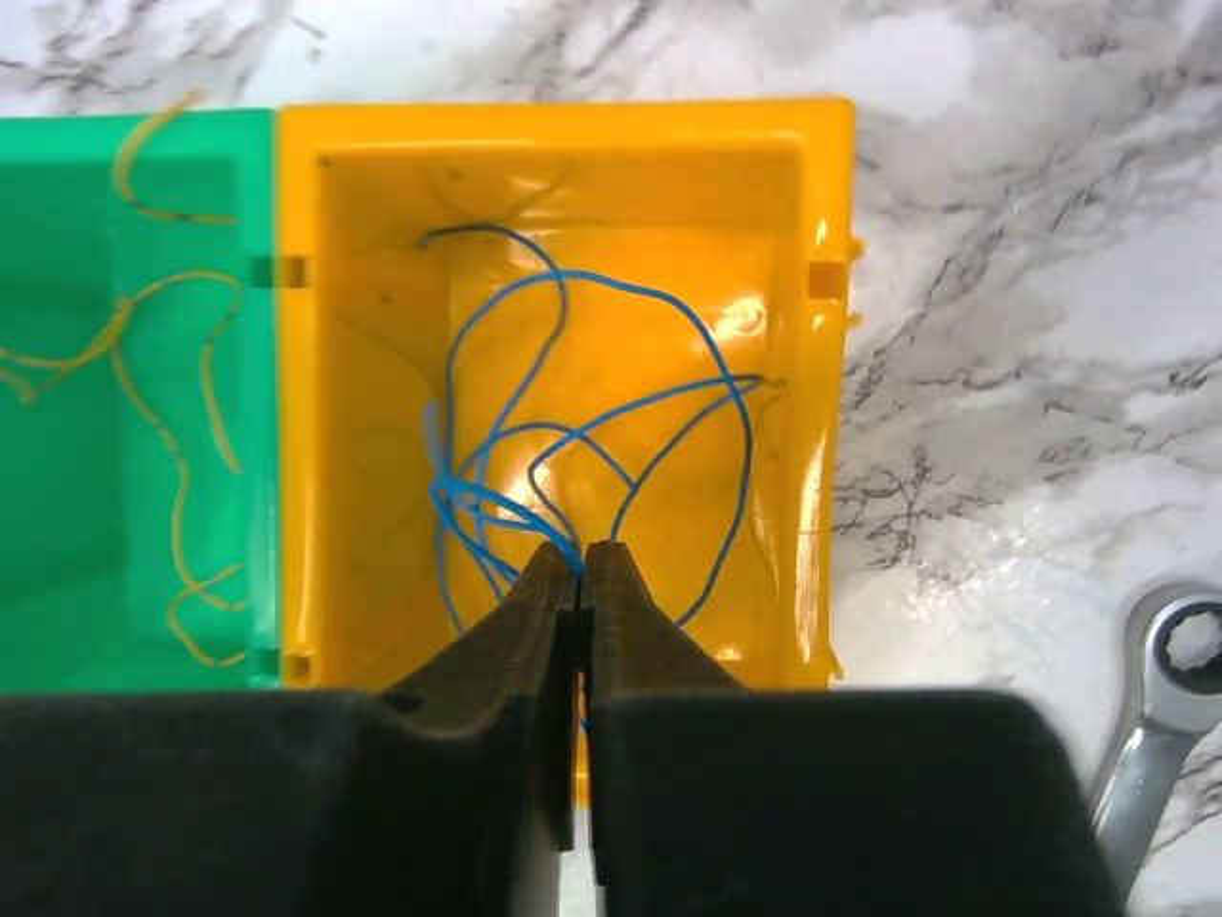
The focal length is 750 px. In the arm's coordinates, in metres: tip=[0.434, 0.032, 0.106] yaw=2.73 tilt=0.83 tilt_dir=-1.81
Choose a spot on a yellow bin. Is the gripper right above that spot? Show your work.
Yellow bin: at (707, 201)
Where the gripper would land: (648, 511)
Gap right in the picture ≈ 0.022 m
Gap up in the picture ≈ 0.082 m
Picture right, in the arm's axes = (cos(yaw), sin(yaw)) = (cos(2.73), sin(2.73)) = (-0.916, 0.400)
Picture up, in the arm's axes = (-sin(yaw), cos(yaw)) = (-0.400, -0.916)
Move = gap right · picture right + gap up · picture up = 0.022 · (-0.916, 0.400) + 0.082 · (-0.400, -0.916) = (-0.053, -0.066) m
New position = tip + move = (0.434, 0.032) + (-0.053, -0.066) = (0.381, -0.034) m
Length of the move = √((-0.053)² + (-0.066)²) = 0.085 m
Lined up (within 0.02 m)? 0.085 ≥ 0.02, so no
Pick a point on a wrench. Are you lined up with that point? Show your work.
Wrench: at (1173, 705)
Where the gripper would land: (648, 511)
Gap right in the picture ≈ 0.148 m
Gap up in the picture ≈ -0.053 m
Picture right, in the arm's axes = (cos(yaw), sin(yaw)) = (cos(2.73), sin(2.73)) = (-0.916, 0.400)
Picture up, in the arm's axes = (-sin(yaw), cos(yaw)) = (-0.400, -0.916)
Move = gap right · picture right + gap up · picture up = 0.148 · (-0.916, 0.400) + (-0.053) · (-0.400, -0.916) = (-0.114, 0.108) m
New position = tip + move = (0.434, 0.032) + (-0.114, 0.108) = (0.320, 0.140) m
Length of the move = √((-0.114)² + 0.108²) = 0.157 m
Lined up (within 0.02 m)? 0.157 ≥ 0.02, so no
